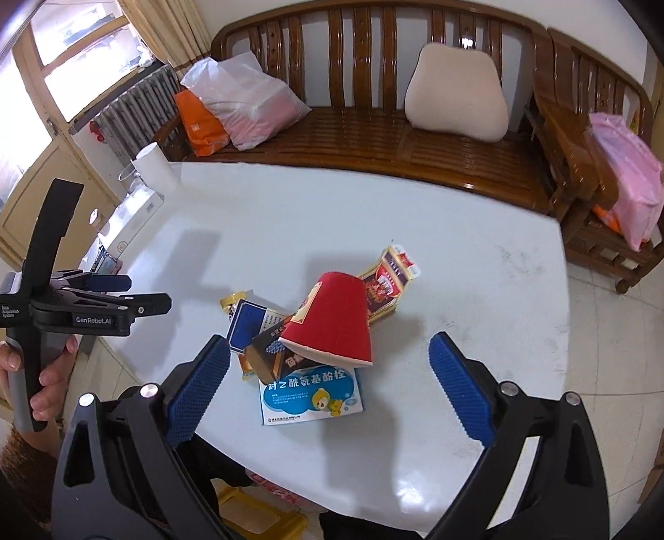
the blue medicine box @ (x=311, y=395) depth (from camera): 24.3 centimetres
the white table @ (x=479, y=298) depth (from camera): 28.5 centimetres
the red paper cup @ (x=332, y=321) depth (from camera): 23.3 centimetres
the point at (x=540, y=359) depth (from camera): 22.6 centimetres
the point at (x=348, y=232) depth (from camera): 37.0 centimetres
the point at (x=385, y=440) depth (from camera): 22.5 centimetres
